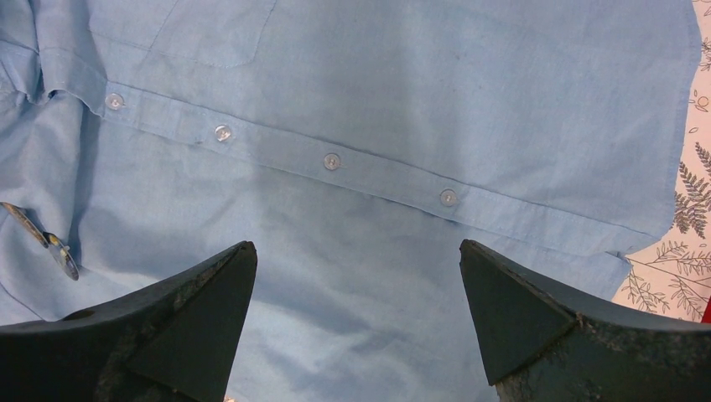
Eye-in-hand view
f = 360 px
The point at (484, 313) or the point at (643, 123), farther from camera?
Answer: the point at (643, 123)
Could you estimate how far the point at (661, 137) is from the camera? Round it. Don't use digits.
Answer: twenty-seven centimetres
Checking: how far is the point at (350, 182) from my camera right now? Round it. Don't use digits.
Answer: twenty-seven centimetres
